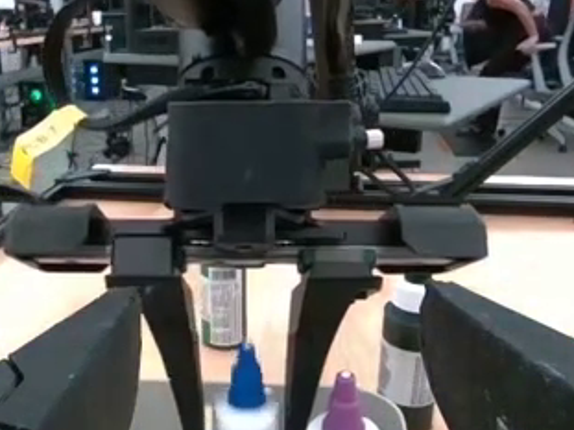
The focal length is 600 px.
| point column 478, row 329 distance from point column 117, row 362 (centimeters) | 5.2 |
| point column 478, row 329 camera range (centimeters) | 8.9 |
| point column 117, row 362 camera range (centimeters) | 8.6 |
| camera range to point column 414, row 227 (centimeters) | 22.6 |
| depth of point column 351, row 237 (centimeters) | 23.2 |
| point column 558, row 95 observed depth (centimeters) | 73.1 |
